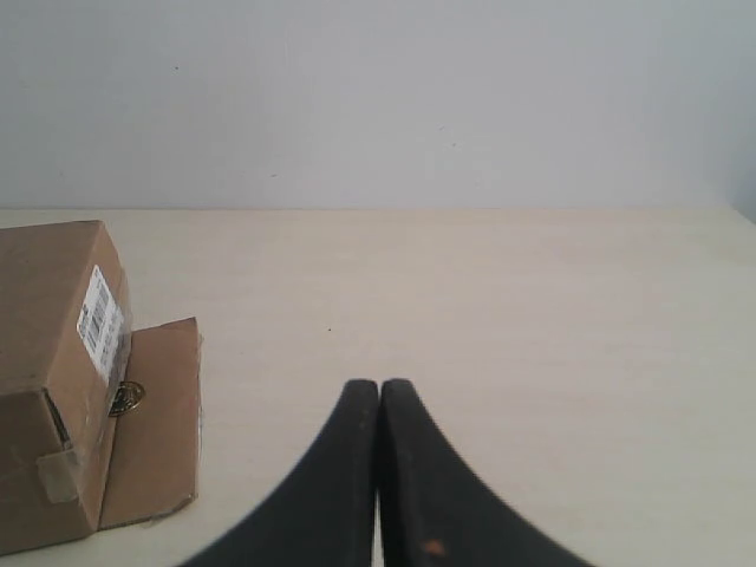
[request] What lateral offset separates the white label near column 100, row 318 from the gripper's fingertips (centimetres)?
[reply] 16.6 centimetres left
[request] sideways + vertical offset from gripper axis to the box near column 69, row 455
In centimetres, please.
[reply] 14.6 centimetres left; 11.5 centimetres down
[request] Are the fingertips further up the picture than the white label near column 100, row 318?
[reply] no
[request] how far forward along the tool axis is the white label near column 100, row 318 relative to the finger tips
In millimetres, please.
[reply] 225 millimetres
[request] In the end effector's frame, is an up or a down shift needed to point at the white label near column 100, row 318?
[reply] down
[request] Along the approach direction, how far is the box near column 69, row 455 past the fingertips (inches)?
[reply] 5.2 inches
